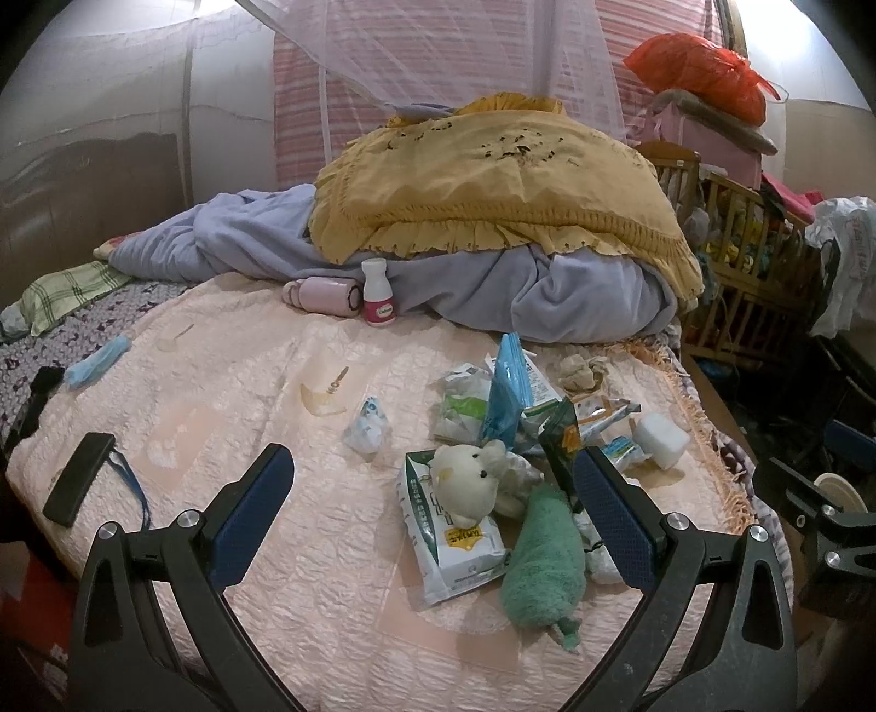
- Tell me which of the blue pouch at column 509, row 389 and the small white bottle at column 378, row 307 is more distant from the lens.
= small white bottle
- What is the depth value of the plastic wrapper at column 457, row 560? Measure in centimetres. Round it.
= 20
